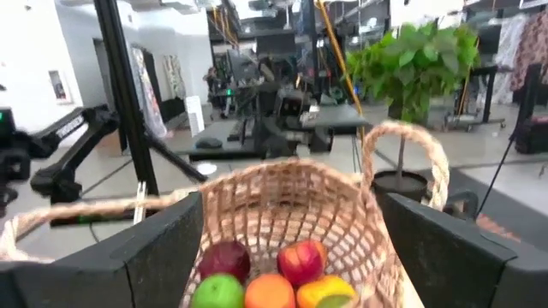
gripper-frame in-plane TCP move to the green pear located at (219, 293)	Left by 3 inches / down by 10 inches.
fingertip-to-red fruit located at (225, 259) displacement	Left by 3 inches / down by 10 inches / forward by 10 inches.
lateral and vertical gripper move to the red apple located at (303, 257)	Right by 1 inch / down by 9 inches.
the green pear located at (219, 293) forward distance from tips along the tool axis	8 inches.
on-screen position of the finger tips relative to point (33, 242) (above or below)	Above.
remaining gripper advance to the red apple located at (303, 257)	9 inches.
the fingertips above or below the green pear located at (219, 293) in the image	Above.
